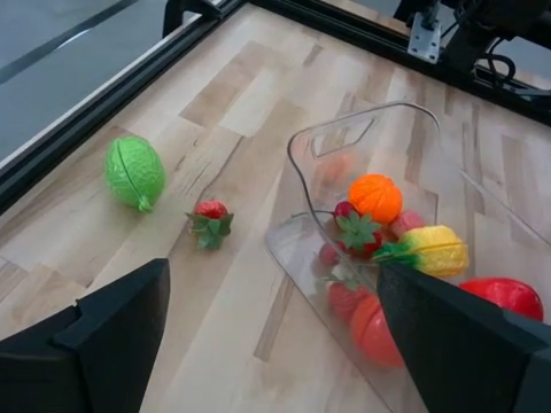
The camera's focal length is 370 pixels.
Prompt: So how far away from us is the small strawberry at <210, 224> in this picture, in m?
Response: Maybe 0.306 m.

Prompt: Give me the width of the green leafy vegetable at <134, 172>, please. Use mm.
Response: Close to 48 mm.

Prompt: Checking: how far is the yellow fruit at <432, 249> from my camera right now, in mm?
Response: It's 313 mm away.

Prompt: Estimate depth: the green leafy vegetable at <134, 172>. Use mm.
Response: Maybe 301 mm.

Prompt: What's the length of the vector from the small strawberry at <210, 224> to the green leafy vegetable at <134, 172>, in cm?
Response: I get 7.4 cm.

